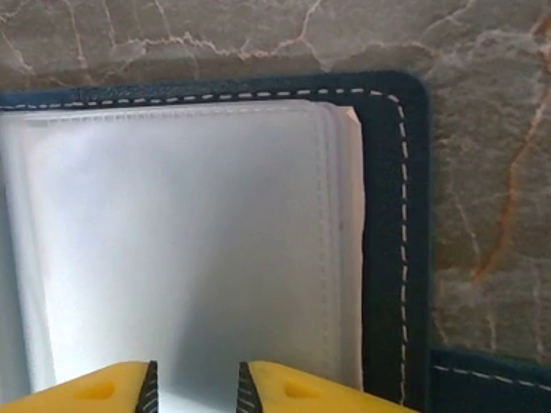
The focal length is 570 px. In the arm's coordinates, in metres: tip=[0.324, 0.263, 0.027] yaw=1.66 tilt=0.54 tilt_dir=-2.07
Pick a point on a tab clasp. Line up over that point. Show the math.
Tab clasp: at (528, 403)
Where the gripper would land: (210, 375)
Offset right in the image ≈ 0.047 m
Offset up in the image ≈ 0.004 m
Image right, in the arm's axes = (cos(yaw), sin(yaw)) = (cos(1.66), sin(1.66)) = (-0.089, 0.996)
Image up, in the arm's axes = (-sin(yaw), cos(yaw)) = (-0.996, -0.089)
Move = offset right · image right + offset up · image up = 0.047 · (-0.089, 0.996) + 0.004 · (-0.996, -0.089) = (-0.008, 0.046) m
Target = tip + move = (0.324, 0.263) + (-0.008, 0.046) = (0.316, 0.309) m
Length of the move = √((-0.008)² + 0.046²) = 0.047 m
Already lined up (within 0.02 m)? 0.047 ≥ 0.02, so no
